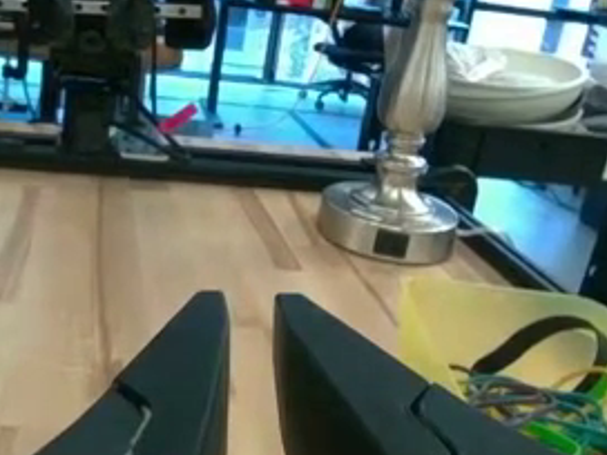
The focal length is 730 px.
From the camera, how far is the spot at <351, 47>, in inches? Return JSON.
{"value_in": 185.5}
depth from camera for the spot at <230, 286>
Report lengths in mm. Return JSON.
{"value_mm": 548}
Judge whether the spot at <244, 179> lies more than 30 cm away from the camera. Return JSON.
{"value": true}
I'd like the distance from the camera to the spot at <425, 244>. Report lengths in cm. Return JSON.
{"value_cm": 65.2}
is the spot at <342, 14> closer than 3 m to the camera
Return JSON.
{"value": false}
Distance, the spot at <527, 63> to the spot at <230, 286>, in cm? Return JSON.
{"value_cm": 109.8}
